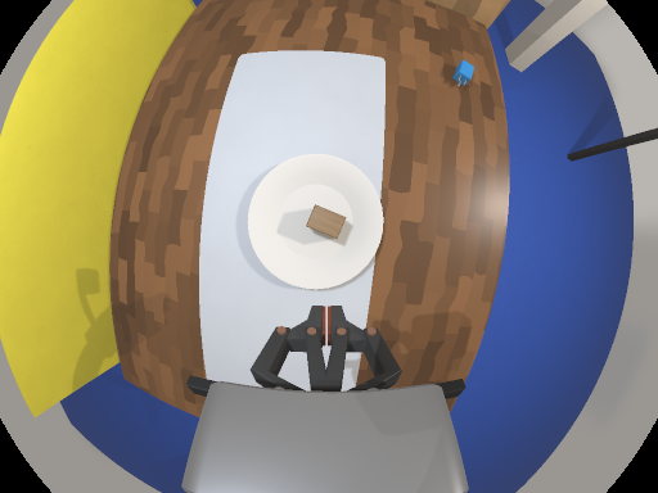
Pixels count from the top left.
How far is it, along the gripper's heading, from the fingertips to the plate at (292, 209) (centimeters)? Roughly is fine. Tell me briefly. Looks like 21 centimeters.
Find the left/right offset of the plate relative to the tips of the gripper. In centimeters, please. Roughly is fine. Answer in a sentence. It's 5 centimeters to the left.
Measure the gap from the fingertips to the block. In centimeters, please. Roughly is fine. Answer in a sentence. I'd put it at 17 centimeters.
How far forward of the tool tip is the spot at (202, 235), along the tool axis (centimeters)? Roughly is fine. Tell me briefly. About 20 centimeters, forward only.
